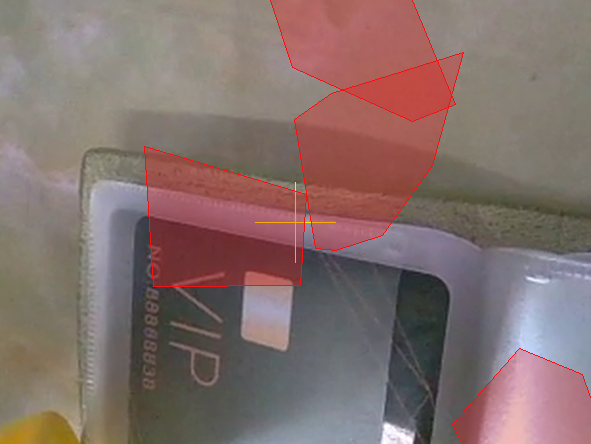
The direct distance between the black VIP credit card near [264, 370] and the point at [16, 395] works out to 90 millimeters.
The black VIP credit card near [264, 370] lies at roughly 116 millimeters from the camera.
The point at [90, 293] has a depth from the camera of 140 millimeters.
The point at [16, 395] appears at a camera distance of 178 millimeters.
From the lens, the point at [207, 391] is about 123 millimeters away.
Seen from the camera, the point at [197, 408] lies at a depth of 125 millimeters.
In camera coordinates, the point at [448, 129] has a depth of 109 millimeters.
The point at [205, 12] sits 133 millimeters from the camera.
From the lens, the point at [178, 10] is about 136 millimeters away.
